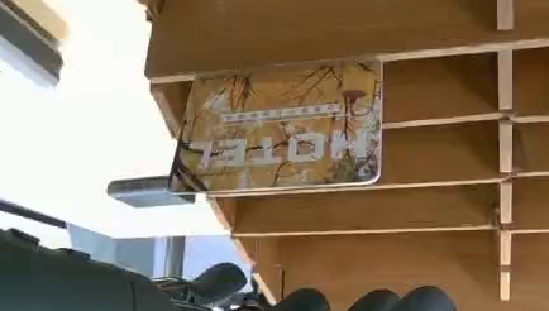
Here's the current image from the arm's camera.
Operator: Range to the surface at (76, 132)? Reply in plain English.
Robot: By my estimate, the surface at (76, 132) is 422 millimetres from the camera.
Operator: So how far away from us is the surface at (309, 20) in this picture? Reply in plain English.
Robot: The estimated depth of the surface at (309, 20) from the camera is 150 millimetres.
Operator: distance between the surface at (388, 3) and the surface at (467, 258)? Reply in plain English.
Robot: The actual distance between the surface at (388, 3) and the surface at (467, 258) is close to 133 millimetres.
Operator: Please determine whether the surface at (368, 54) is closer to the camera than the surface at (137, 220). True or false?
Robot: true
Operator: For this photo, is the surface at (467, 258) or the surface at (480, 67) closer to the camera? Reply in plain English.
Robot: Of the surface at (467, 258) and the surface at (480, 67), the camera is closer to the surface at (480, 67).
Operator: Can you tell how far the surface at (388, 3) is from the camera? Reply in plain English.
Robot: By my estimate, the surface at (388, 3) is 144 millimetres from the camera.
